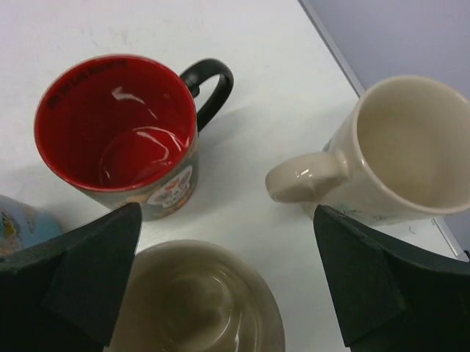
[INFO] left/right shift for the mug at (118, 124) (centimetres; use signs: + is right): -10.5
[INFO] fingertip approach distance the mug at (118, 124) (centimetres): 12.9
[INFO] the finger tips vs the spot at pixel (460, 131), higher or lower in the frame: lower
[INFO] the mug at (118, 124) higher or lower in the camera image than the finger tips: higher
